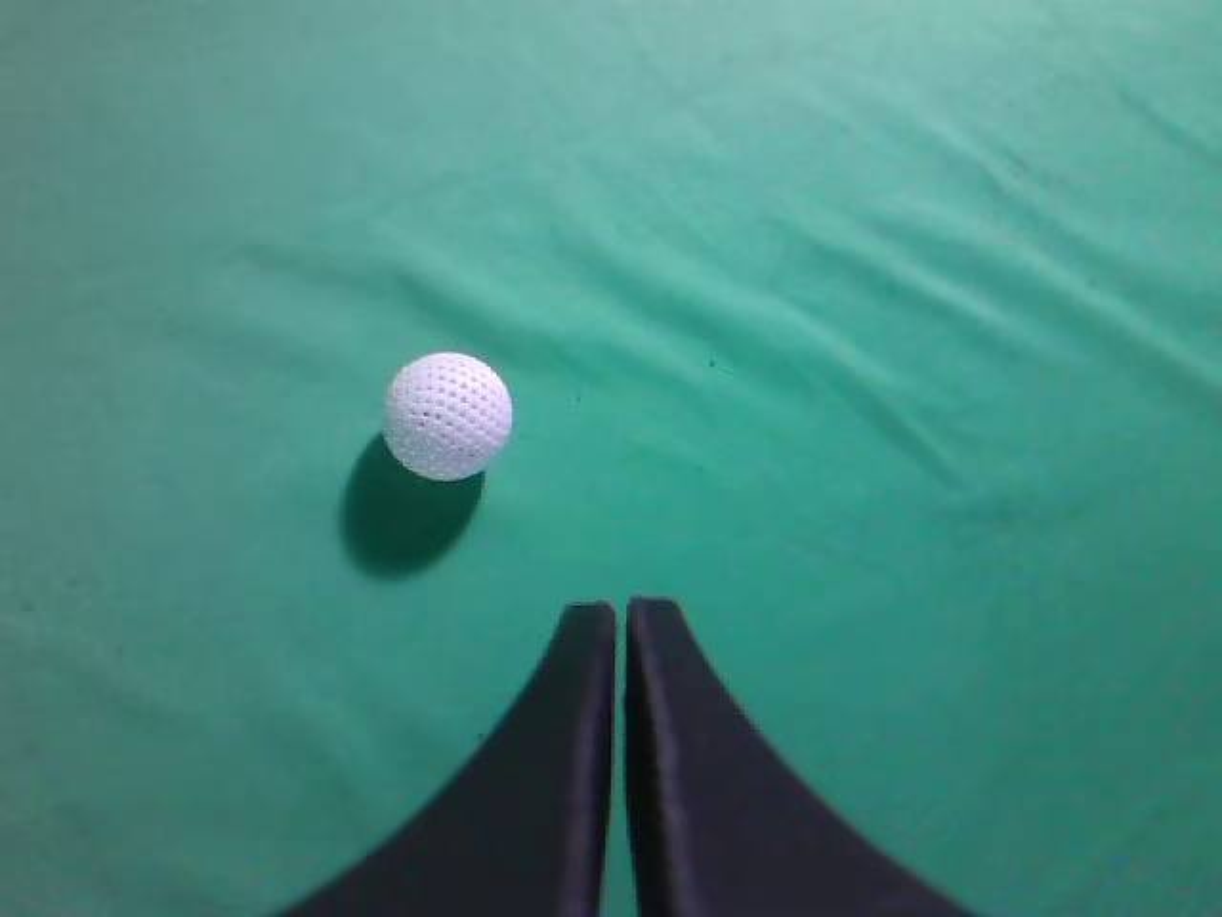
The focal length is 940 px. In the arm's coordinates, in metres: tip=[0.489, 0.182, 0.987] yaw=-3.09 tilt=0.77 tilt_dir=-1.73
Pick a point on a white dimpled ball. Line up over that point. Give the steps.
White dimpled ball: pixel (447, 428)
Going straight down, the gripper lands at: (499, 749)
Offset right in the image ≈ -0.024 m
Offset up in the image ≈ 0.086 m
Image right, in the arm's axes = (cos(yaw), sin(yaw)) = (cos(-3.09), sin(-3.09)) = (-0.999, -0.052)
Image up, in the arm's axes = (-sin(yaw), cos(yaw)) = (0.052, -0.999)
Move = offset right × image right + offset up × image up = -0.024 × (-0.999, -0.052) + 0.086 × (0.052, -0.999) = (0.028, -0.085) m
Goal = tip + move = (0.489, 0.182) + (0.028, -0.085) = (0.517, 0.097) m
Length of the move = √(0.028² + (-0.085)²) = 0.089 m
Already lined up (within 0.02 m)? 0.089 ≥ 0.02, so no
